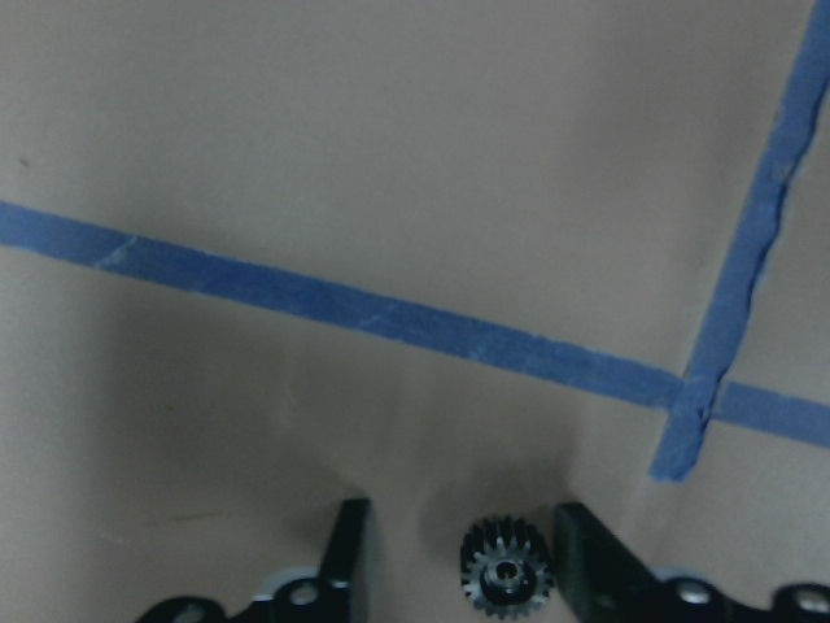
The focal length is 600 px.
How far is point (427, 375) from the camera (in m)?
0.14
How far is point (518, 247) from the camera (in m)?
0.14
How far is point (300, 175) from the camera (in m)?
0.14
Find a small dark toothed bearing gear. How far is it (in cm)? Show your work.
Pixel: (506, 561)
Endpoints: (462, 573), (551, 563)
Size in the image = √((551 - 462)² + (573 - 563)²) = 90 px
Real size ≈ 2.2 cm
Depth = focal length × real size / size in the image = 600 × 2.2 / 90 = 14.7 cm
